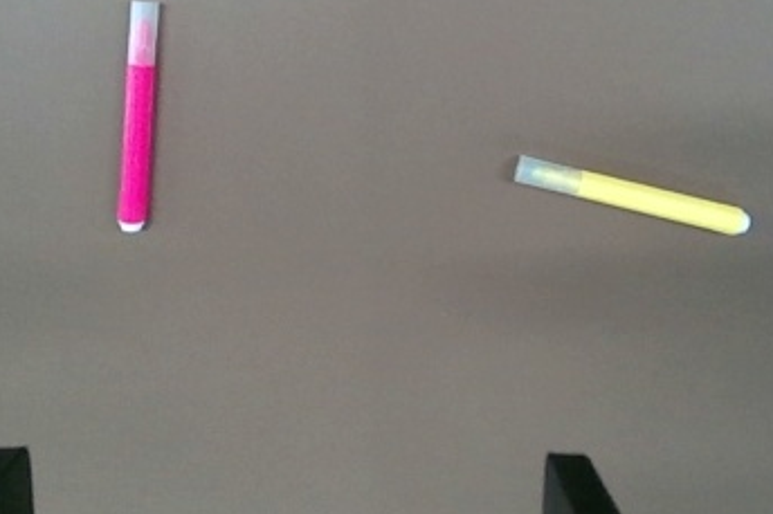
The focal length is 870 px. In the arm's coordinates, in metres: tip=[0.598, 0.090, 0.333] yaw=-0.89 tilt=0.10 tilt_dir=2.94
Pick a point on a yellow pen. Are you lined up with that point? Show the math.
Yellow pen: at (637, 198)
Spot straight below the gripper: (375, 158)
Error right in the picture ≈ 0.147 m
Error up in the picture ≈ -0.022 m
Picture right, in the arm's axes = (cos(yaw), sin(yaw)) = (cos(-0.89), sin(-0.89)) = (0.629, -0.777)
Picture up, in the arm's axes = (-sin(yaw), cos(yaw)) = (0.777, 0.629)
Move = error right * picture right + error up * picture up = 0.147 * (0.629, -0.777) + (-0.022) * (0.777, 0.629) = (0.075, -0.128) m
Target = tip + move = (0.598, 0.090) + (0.075, -0.128) = (0.673, -0.038) m
Length of the move = sqrt(0.075^2 + (-0.128)^2) = 0.148 m
Lined up (within 0.02 m)? 0.148 >= 0.02, so no
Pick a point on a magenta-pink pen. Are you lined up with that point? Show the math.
Magenta-pink pen: at (138, 131)
Spot straight below the gripper: (375, 158)
Error right in the picture ≈ -0.133 m
Error up in the picture ≈ 0.017 m
Picture right, in the arm's axes = (cos(yaw), sin(yaw)) = (cos(-0.89), sin(-0.89)) = (0.629, -0.777)
Picture up, in the arm's axes = (-sin(yaw), cos(yaw)) = (0.777, 0.629)
Move = error right * picture right + error up * picture up = -0.133 * (0.629, -0.777) + 0.017 * (0.777, 0.629) = (-0.070, 0.114) m
Target = tip + move = (0.598, 0.090) + (-0.070, 0.114) = (0.528, 0.204) m
Length of the move = sqrt((-0.070)^2 + 0.114^2) = 0.134 m
Lined up (within 0.02 m)? 0.134 >= 0.02, so no
